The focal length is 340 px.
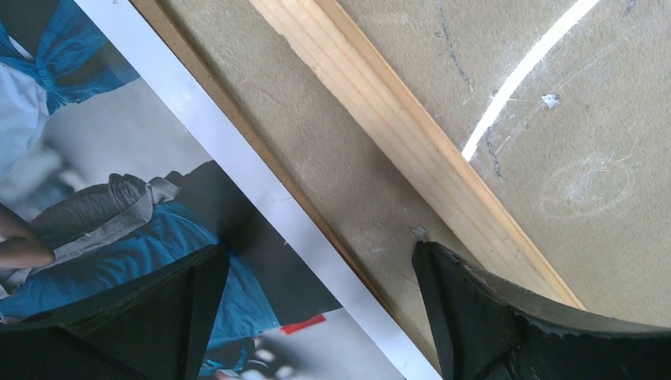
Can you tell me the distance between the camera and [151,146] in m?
0.135

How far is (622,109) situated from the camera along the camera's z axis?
124 millimetres

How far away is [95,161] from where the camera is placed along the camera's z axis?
0.455 feet

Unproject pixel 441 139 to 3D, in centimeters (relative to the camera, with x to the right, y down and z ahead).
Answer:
(3.9, -2.1, 13.0)

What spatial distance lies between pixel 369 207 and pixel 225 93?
0.236ft

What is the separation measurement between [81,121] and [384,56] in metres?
0.120

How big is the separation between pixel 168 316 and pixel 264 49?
0.307 ft

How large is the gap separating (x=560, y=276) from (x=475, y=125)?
8.3cm

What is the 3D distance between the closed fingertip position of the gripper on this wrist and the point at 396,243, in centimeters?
3.3

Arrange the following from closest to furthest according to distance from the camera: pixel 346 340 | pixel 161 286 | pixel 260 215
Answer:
pixel 161 286 < pixel 260 215 < pixel 346 340

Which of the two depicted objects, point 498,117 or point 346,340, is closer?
point 498,117

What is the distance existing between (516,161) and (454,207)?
3.0 centimetres

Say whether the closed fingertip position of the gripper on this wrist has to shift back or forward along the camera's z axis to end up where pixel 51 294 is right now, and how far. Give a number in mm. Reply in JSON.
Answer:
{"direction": "forward", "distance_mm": 20}

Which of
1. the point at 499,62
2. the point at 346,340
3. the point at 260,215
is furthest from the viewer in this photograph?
the point at 346,340

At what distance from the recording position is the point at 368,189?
14.1cm

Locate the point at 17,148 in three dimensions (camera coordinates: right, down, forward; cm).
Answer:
(-13.3, -1.8, 13.8)

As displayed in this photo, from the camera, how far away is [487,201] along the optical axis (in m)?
0.137

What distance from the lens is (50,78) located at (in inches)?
4.98

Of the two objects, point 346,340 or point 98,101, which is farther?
point 346,340

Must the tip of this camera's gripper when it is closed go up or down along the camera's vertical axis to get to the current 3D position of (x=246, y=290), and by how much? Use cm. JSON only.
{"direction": "down", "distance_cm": 2.1}

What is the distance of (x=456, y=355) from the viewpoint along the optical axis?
107mm

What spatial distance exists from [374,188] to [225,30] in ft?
0.266

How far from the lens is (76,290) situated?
16.6 cm

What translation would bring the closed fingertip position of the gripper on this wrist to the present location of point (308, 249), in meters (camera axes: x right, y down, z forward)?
(-0.006, 0.000, 0.000)

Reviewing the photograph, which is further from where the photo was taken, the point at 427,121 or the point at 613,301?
the point at 613,301

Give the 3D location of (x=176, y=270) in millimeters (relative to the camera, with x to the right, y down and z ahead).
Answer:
(-51, 24, 105)

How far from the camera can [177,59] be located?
121mm
